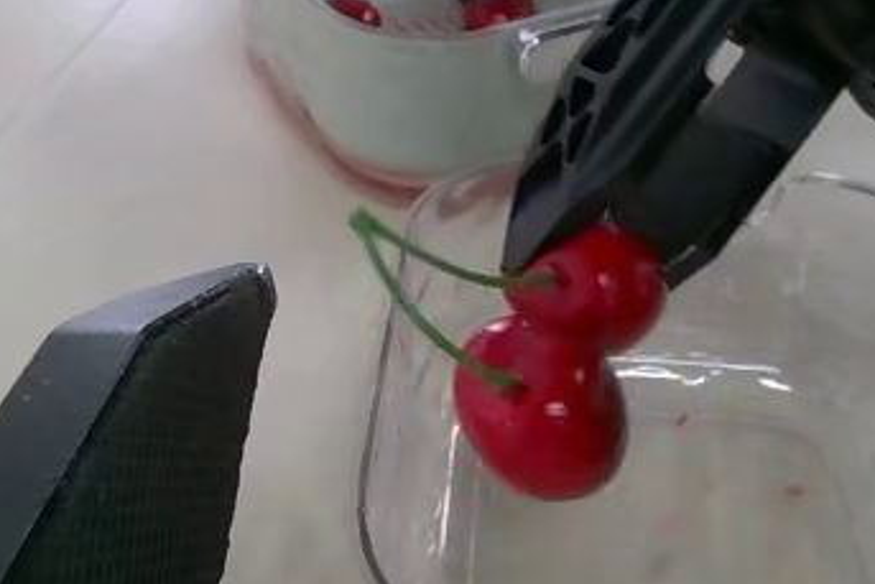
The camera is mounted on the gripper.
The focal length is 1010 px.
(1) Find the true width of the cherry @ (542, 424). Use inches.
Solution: 1.4 inches.
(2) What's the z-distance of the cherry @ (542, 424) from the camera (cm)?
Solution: 19.0 centimetres.
